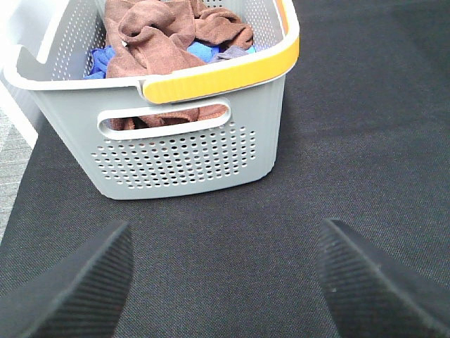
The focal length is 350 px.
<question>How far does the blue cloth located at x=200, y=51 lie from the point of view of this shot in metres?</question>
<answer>approximately 0.502 meters</answer>
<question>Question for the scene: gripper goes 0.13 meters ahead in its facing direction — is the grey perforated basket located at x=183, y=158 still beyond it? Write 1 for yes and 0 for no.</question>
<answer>1</answer>
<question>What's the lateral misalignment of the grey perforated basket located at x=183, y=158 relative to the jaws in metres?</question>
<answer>left: 0.038 meters</answer>
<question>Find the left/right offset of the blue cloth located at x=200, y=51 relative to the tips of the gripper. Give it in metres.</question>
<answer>left: 0.027 meters</answer>
